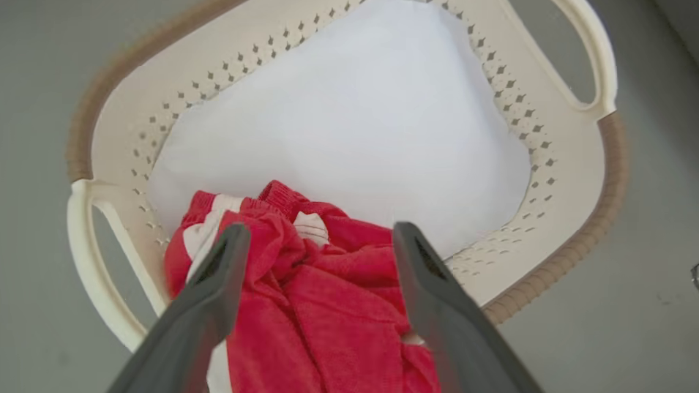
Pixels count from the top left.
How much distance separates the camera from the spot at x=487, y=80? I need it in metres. 0.294 m
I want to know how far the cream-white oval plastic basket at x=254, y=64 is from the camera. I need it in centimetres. 27.9 cm
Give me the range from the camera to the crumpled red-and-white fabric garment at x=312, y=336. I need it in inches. 7.4 in
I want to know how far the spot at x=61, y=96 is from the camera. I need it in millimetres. 338 mm
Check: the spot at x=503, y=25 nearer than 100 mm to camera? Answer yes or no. No
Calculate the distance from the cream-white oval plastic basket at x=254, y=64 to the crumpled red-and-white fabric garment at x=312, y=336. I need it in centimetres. 20.9 cm
